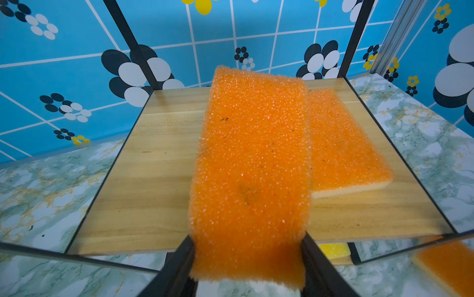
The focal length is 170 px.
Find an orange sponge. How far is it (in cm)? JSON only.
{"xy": [249, 203], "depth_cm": 8.3}
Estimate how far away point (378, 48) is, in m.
0.556
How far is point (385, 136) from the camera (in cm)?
17.8
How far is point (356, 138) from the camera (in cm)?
15.2
